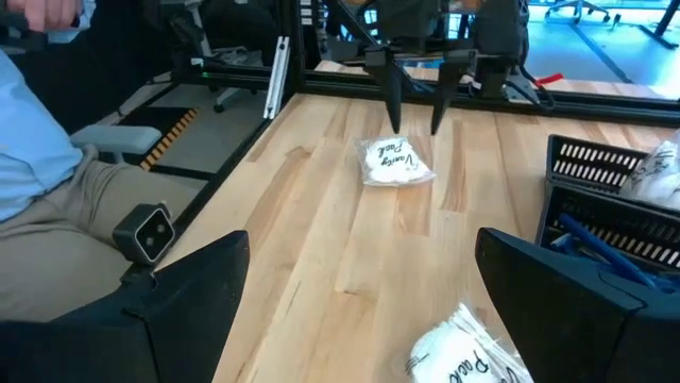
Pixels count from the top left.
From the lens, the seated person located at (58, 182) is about 69.9 centimetres away.
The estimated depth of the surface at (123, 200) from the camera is 73.9 centimetres.
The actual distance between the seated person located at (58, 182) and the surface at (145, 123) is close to 190.2 centimetres.
